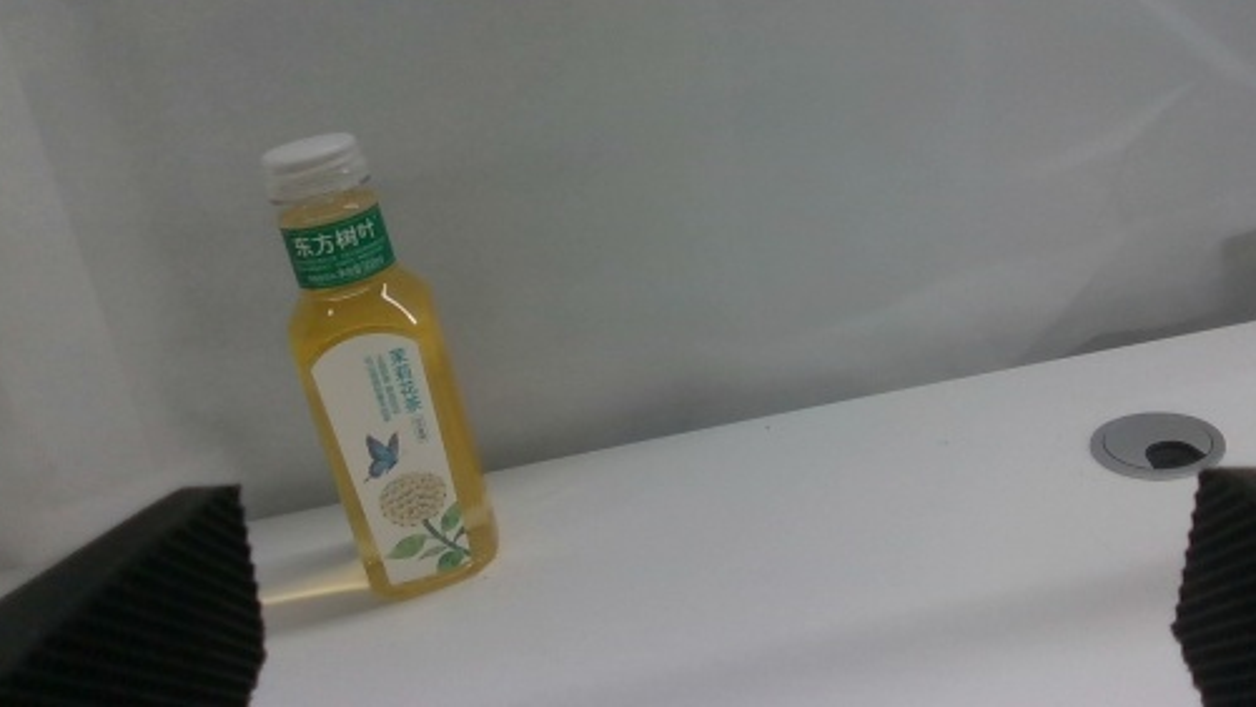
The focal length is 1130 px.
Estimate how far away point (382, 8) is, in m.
0.56
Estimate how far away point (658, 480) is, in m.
0.59
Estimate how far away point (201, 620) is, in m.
0.11
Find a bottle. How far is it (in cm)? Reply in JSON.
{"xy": [364, 327], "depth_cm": 48.3}
